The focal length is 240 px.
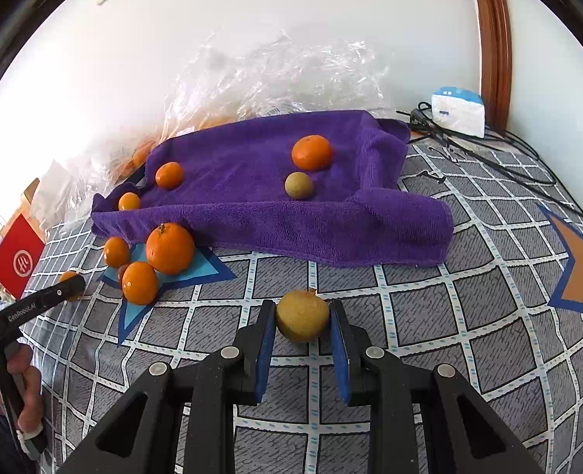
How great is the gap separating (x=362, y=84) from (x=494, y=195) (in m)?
0.276

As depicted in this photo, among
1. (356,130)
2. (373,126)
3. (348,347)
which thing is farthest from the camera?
(356,130)

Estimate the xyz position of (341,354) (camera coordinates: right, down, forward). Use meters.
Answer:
(0.017, 0.041, 0.074)

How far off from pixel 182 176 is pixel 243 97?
20.9 centimetres

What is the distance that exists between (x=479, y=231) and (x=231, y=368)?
0.173 meters

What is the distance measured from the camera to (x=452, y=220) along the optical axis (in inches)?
4.73

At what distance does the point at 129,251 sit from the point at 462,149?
16.08 inches

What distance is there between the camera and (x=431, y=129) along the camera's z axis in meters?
0.276

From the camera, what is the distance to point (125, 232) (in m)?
0.213

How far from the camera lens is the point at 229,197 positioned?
22.9 centimetres

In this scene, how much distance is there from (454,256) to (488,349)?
0.067m

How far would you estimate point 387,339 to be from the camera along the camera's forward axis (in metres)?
0.111

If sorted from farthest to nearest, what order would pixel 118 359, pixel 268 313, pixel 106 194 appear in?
1. pixel 106 194
2. pixel 118 359
3. pixel 268 313

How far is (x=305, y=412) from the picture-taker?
9.3cm

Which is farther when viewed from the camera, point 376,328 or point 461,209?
point 461,209

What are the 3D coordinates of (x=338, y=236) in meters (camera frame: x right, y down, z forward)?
(0.029, 0.000, 0.143)

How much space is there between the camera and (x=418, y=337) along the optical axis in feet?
0.348

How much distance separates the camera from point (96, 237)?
25.3cm

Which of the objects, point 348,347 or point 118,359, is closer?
point 348,347

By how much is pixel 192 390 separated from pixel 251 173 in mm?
229

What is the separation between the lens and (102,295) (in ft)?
0.575

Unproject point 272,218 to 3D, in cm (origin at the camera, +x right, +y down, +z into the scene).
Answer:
(-1.3, -1.2, 15.4)

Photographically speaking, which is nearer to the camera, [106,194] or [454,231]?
[454,231]
